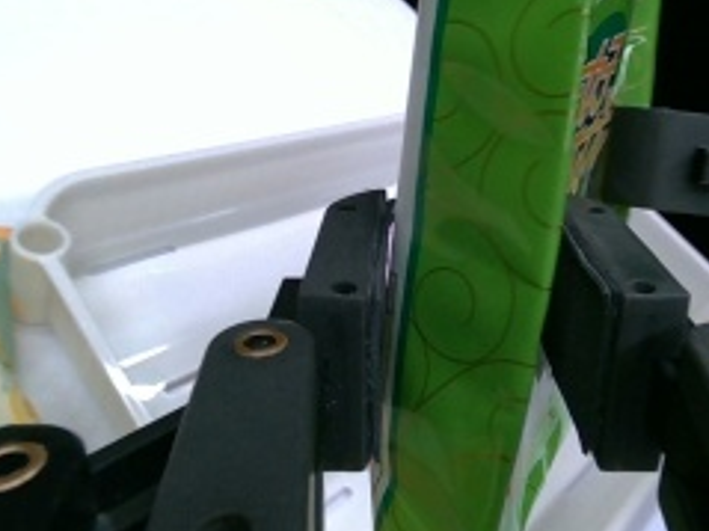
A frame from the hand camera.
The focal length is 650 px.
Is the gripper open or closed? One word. Closed
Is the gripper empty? No, it's holding something.
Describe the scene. A black two-jaw gripper holds a glossy green package decorated with darker swirls and some printing on one side. Behind it is a white plastic tray or bin with raised edges and a rounded corner. The background is bright white at the upper left and dark at the upper right.
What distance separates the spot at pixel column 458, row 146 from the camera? I'd estimate 0.078 m.
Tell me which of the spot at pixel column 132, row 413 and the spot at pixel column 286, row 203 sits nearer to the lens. The spot at pixel column 132, row 413, I think.
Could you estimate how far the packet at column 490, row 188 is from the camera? That's 0.078 m.
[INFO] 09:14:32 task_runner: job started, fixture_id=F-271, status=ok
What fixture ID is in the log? F-271
